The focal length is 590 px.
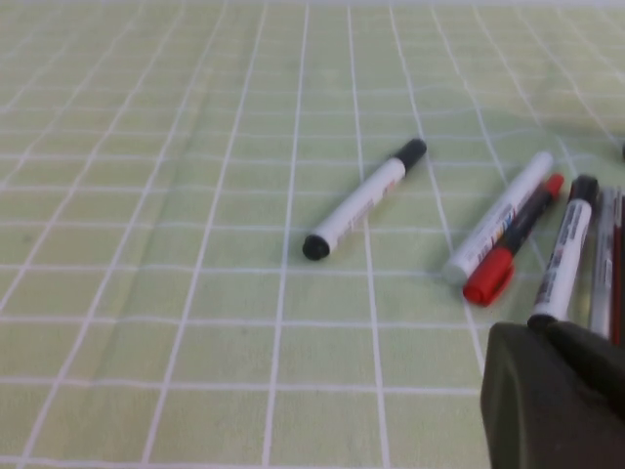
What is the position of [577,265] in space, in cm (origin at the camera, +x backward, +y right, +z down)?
(-31.8, 14.4, 1.2)

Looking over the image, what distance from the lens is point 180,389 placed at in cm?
26.9

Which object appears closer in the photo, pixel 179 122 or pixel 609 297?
pixel 609 297

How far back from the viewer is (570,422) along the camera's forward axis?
0.246ft

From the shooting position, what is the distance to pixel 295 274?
0.330 meters

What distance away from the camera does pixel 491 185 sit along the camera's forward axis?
398mm

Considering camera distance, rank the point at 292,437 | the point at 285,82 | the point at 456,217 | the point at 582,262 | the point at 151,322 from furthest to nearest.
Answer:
the point at 285,82
the point at 456,217
the point at 582,262
the point at 151,322
the point at 292,437

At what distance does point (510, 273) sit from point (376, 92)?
249mm

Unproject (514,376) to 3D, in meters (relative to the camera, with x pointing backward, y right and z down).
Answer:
(-0.092, 0.032, 0.021)

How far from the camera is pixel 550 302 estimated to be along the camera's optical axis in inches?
11.39

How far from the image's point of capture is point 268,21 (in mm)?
662

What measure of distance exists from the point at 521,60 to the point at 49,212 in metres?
0.443

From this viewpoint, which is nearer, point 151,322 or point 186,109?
point 151,322

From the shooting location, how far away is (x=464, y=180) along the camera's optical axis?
1.324 ft

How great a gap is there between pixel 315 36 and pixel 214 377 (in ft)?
1.481

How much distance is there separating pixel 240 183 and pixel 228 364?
0.158 metres

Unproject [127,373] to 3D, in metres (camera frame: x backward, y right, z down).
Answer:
(-0.276, -0.083, 0.061)

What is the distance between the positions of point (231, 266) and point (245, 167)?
0.106 metres

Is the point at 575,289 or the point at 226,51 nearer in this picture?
the point at 575,289

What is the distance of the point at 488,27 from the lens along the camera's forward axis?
0.641m

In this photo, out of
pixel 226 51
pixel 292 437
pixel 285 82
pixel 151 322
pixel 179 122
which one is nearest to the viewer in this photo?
pixel 292 437

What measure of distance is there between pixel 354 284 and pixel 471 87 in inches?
11.08

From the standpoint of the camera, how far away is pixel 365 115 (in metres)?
0.480
